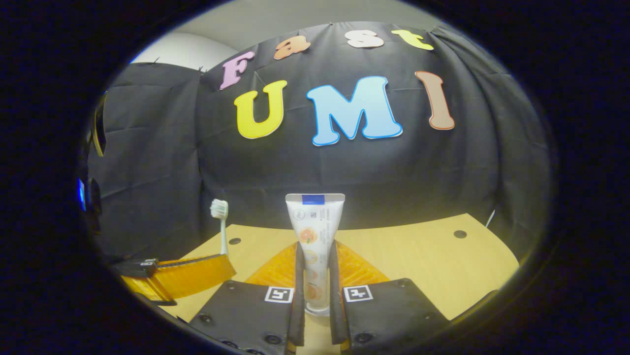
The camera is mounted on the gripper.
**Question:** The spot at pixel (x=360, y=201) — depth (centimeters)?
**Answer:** 60.3

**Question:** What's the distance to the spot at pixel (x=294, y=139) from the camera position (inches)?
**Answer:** 25.9

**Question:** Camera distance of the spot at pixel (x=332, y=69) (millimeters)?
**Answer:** 567

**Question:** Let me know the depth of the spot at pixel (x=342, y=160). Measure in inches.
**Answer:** 23.8

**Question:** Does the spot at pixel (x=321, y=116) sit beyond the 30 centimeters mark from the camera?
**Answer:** Yep.

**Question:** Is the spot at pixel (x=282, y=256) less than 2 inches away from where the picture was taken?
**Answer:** Nope.

